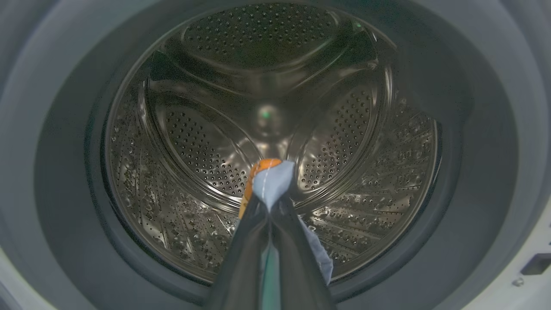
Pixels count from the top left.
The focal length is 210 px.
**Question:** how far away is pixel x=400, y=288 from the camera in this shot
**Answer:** 18.9 centimeters

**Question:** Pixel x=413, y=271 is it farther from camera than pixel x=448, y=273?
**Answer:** yes

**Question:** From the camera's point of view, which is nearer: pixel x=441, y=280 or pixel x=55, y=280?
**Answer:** pixel x=55, y=280

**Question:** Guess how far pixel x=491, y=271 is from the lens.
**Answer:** 14.3 centimeters

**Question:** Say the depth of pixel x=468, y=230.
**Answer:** 14.8 centimeters

